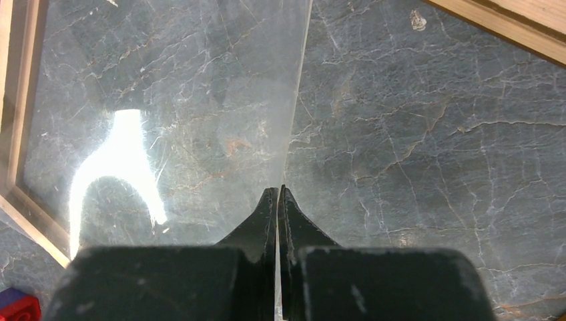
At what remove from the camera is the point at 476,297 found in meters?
0.03

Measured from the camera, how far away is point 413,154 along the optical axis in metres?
0.15

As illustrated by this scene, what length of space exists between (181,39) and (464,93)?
0.561 feet

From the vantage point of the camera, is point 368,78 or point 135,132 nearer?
point 368,78

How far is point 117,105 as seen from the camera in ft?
0.74

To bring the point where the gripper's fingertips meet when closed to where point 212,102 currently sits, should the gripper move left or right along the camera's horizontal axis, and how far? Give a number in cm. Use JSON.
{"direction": "left", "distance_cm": 4.4}

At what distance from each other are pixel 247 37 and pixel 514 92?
0.464ft

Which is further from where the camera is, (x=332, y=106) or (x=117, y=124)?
(x=117, y=124)

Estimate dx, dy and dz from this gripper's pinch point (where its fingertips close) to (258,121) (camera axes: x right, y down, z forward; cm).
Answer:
(-1.3, -4.2, 3.3)

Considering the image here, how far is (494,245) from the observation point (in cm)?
14.7

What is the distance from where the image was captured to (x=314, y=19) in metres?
0.16

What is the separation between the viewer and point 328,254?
0.03 meters

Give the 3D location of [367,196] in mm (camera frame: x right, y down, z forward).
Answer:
(50, 20, 167)

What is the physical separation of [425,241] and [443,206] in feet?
0.07

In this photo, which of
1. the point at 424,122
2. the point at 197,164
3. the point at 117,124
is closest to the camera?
the point at 424,122

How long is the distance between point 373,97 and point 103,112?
0.688 ft

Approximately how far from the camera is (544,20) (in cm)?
10.9

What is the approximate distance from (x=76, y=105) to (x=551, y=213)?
1.081 feet

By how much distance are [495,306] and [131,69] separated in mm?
275

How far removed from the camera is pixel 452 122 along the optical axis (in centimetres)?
14.3

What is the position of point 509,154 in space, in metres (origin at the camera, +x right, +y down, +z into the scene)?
(0.109, -0.004, 0.137)

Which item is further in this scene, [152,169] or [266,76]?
[152,169]

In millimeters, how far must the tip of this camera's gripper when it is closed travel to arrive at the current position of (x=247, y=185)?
51

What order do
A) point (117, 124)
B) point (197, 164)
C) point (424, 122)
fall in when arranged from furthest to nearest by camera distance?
point (117, 124) > point (197, 164) > point (424, 122)

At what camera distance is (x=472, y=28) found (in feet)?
0.43

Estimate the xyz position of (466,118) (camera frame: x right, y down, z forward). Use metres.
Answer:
(0.090, -0.021, 0.140)

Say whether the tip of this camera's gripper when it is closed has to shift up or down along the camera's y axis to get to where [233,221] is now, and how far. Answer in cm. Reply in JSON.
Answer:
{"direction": "down", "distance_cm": 2.6}
